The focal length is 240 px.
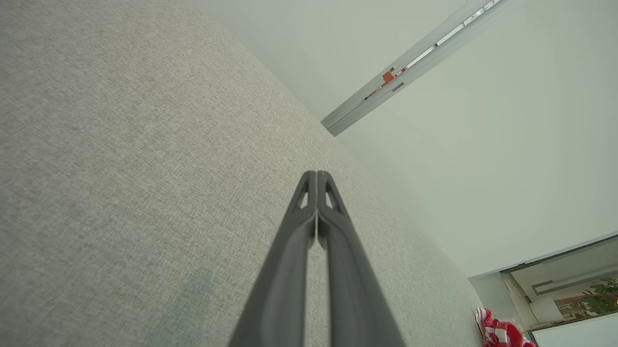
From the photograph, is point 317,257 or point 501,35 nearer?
point 317,257

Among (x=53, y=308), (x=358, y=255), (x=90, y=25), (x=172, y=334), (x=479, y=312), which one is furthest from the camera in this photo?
(x=479, y=312)

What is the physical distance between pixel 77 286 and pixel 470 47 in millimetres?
780

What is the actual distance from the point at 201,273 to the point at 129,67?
0.568 ft

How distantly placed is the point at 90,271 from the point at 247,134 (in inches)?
6.52

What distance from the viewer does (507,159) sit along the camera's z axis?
71.6 centimetres

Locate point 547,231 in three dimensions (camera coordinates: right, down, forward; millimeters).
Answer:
(904, 245, 846)

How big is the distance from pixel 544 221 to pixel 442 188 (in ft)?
1.375

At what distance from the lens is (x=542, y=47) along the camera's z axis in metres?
0.539

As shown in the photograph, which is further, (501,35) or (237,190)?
(501,35)

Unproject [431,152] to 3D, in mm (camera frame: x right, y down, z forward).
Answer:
(394, -44, 746)

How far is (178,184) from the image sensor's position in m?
0.168

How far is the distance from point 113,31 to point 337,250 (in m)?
0.261

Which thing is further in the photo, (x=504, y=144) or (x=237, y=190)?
(x=504, y=144)

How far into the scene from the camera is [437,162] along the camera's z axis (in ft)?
2.502

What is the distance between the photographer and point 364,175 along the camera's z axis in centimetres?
44.1

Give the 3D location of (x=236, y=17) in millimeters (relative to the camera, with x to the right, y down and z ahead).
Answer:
(-188, -393, 609)

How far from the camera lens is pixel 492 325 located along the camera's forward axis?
44.7 cm

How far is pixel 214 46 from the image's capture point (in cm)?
29.6

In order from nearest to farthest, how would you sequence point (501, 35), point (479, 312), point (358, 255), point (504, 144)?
point (358, 255), point (479, 312), point (501, 35), point (504, 144)

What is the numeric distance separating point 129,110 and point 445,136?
77.1 cm

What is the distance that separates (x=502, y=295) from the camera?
3.034m

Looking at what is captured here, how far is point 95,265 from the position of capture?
117 mm
